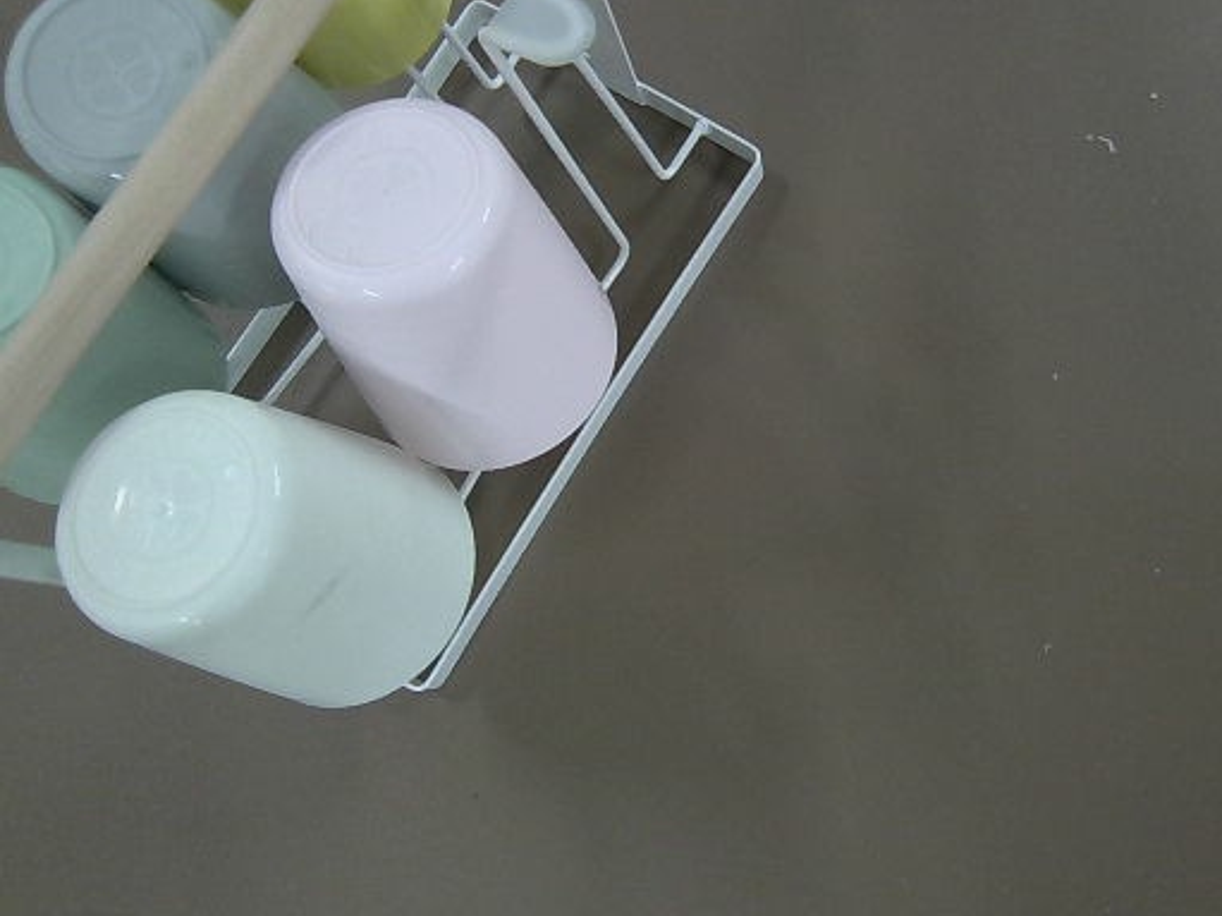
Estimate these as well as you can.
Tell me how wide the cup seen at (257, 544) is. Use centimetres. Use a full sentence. A grasp on the cup seen at (257, 544) requires a jaw opening of about 6.2 cm.
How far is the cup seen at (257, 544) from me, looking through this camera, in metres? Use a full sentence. The range from the camera to the cup seen at (257, 544) is 0.241 m.
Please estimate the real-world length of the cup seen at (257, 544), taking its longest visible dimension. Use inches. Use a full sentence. Measured along its longest side, the cup seen at (257, 544) is about 3.9 in.
